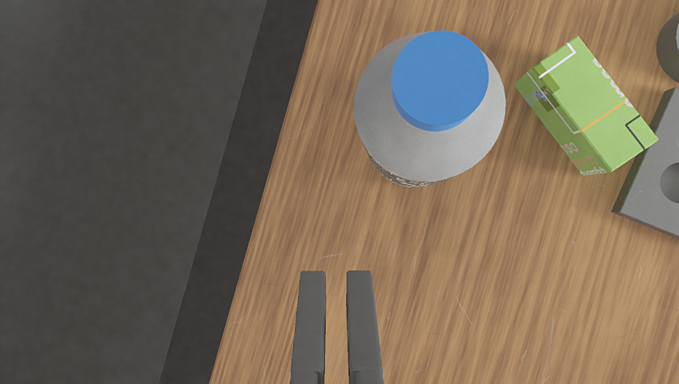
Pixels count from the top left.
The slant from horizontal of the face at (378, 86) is 58°.
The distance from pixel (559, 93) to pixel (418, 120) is 134 mm.
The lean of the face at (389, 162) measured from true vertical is 32°.
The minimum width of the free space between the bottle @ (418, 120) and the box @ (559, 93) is 37 mm.
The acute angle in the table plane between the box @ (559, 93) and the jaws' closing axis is 55°.
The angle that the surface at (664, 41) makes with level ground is 90°.
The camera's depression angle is 84°.
